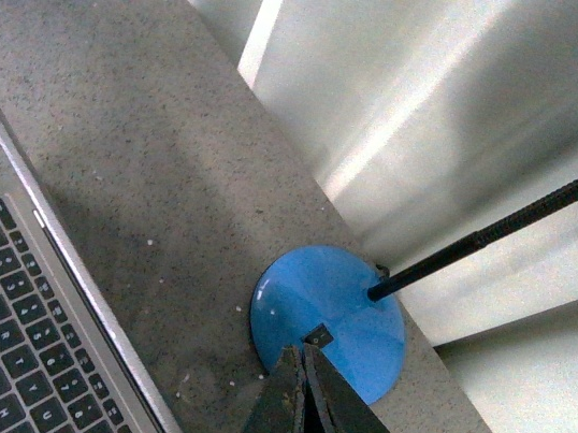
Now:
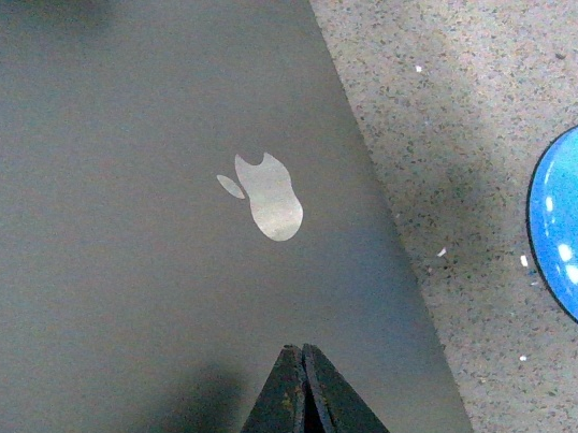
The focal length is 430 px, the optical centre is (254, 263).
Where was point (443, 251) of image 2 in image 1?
[186, 378]
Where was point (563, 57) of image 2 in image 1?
[262, 211]
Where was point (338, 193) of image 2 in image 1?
[89, 355]
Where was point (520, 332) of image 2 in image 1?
hidden
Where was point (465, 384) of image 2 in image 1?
out of view
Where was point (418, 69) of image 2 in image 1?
[150, 243]
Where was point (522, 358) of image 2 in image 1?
out of view
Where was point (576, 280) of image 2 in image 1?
hidden
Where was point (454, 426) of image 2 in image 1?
out of view
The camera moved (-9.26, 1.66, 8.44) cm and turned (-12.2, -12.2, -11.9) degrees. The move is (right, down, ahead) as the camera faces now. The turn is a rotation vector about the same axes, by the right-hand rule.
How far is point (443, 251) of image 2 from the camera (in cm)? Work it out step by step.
Same point in image 1: (186, 378)
Lens distortion: small
Corrected for the turn = (186, 378) rotated by (12.2, 12.2, 11.9) degrees = (267, 277)
Parallax in x = 267 - 443 = -176 px
Pixels from centre = 267 - 254 = 13 px
Depth = (focal length * move right - pixels from centre * move ahead) / parallax = (430 * (-9.26) - 13 * 8.44) / (-176) = (-3981.8 - 109.72) / (-176) = -4091.52 / (-176) = 23.2 cm
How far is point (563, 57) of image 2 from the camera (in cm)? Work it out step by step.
Same point in image 1: (262, 211)
Lens distortion: small
Corrected for the turn = (262, 211) rotated by (12.2, 12.2, 11.9) degrees = (380, 124)
Parallax in x = 380 - 563 = -183 px
Pixels from centre = 380 - 254 = 126 px
Depth = (focal length * move right - pixels from centre * move ahead) / parallax = (430 * (-9.26) - 126 * 8.44) / (-183) = (-3981.8 - 1063.44) / (-183) = -5045.24 / (-183) = 27.6 cm
